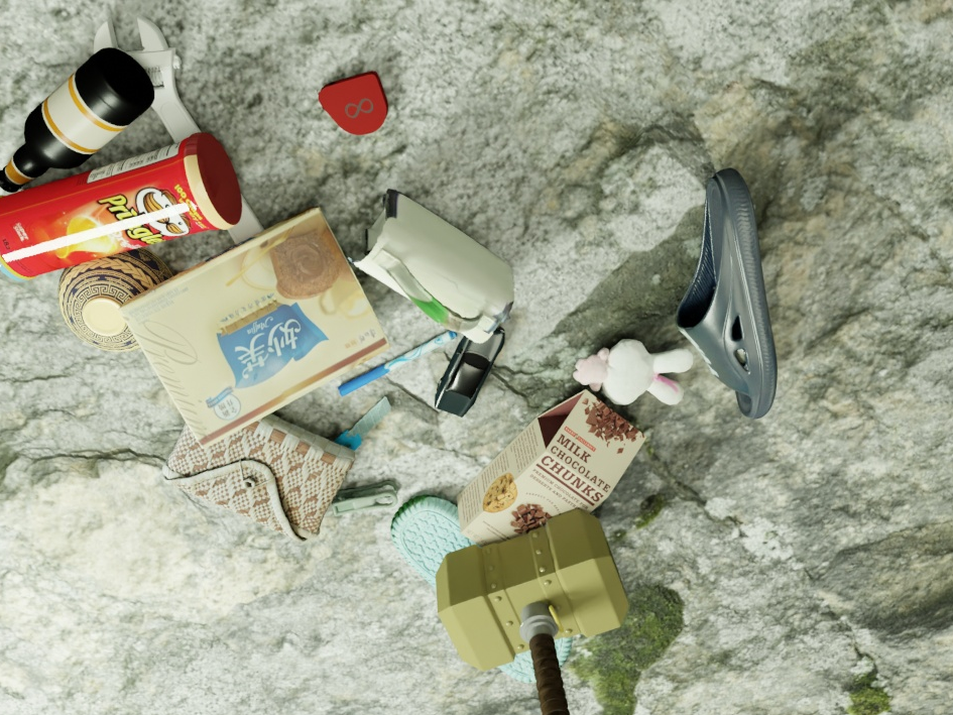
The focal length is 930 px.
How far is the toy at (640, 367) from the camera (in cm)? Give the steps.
Opposite edges: (573, 373), (683, 393)
Actual size ≈ 12.0 cm
Apparent size = sqrt((683 - 573)^2 + (393 - 373)^2) = 112 px
Distance from the camera = focal length * actual size / apparent size = 930 * 12.0 / 112 = 99.6 cm
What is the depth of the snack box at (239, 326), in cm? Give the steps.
Opposite edges: (156, 375), (354, 271)
Actual size ≈ 21.3 cm
Apparent size = sqrt((354 - 156)^2 + (375 - 271)^2) = 224 px
Distance from the camera = focal length * actual size / apparent size = 930 * 21.3 / 224 = 88.4 cm
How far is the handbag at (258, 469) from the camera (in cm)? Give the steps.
Opposite edges: (181, 433), (332, 500)
Actual size ≈ 17.9 cm
Apparent size = sqrt((332 - 181)^2 + (500 - 433)^2) = 165 px
Distance from the camera = focal length * actual size / apparent size = 930 * 17.9 / 165 = 100.9 cm
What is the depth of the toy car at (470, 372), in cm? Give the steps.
Opposite edges: (500, 328), (455, 415)
Actual size ≈ 10.4 cm
Apparent size = sqrt((500 - 455)^2 + (415 - 328)^2) = 98 px
Distance from the camera = focal length * actual size / apparent size = 930 * 10.4 / 98 = 98.7 cm
